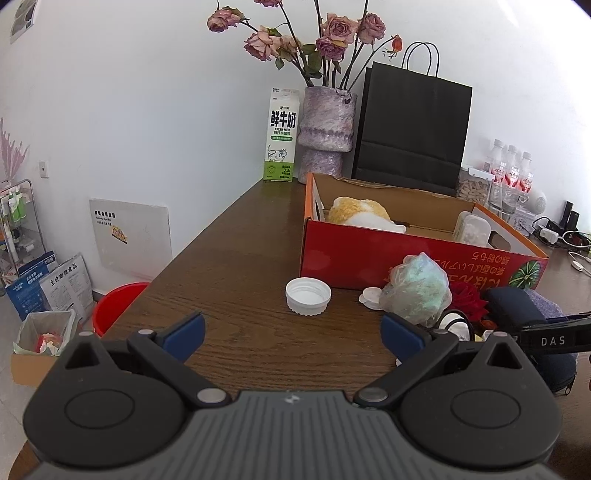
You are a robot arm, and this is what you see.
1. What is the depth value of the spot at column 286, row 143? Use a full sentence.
The distance between the lens and the spot at column 286, row 143 is 62.9 centimeters.
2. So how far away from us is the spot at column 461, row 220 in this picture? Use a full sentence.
Relative to the camera, the spot at column 461, row 220 sits at a depth of 38.1 centimeters.
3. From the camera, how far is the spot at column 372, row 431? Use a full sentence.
Measured from the camera, the spot at column 372, row 431 is 4.5 centimeters away.
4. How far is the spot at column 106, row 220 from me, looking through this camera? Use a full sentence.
The spot at column 106, row 220 sits 92.7 centimeters from the camera.
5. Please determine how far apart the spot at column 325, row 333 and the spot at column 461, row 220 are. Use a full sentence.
A straight line from the spot at column 325, row 333 to the spot at column 461, row 220 would be 30.9 centimeters long.
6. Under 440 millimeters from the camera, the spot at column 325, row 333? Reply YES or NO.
YES
